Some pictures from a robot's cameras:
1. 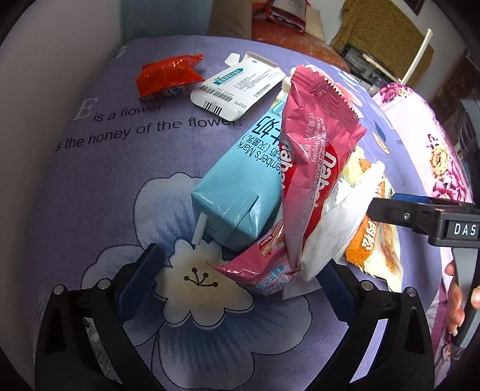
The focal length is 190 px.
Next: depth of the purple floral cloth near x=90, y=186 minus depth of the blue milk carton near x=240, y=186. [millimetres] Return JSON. {"answer_mm": 29}
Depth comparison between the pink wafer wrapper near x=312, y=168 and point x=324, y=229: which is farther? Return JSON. {"answer": "point x=324, y=229"}
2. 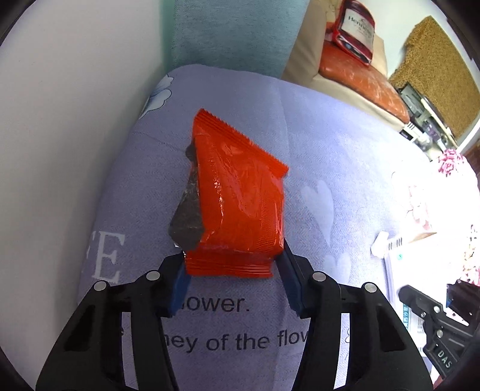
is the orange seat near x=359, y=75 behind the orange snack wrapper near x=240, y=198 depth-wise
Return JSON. {"answer": true}
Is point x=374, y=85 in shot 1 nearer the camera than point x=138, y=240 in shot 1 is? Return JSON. {"answer": false}
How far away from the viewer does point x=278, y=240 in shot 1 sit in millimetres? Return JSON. {"answer_mm": 84}
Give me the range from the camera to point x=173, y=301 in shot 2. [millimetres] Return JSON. {"answer_mm": 67}
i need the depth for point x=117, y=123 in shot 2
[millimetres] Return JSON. {"answer_mm": 152}
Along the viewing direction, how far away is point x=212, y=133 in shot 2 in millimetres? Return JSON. {"answer_mm": 109}
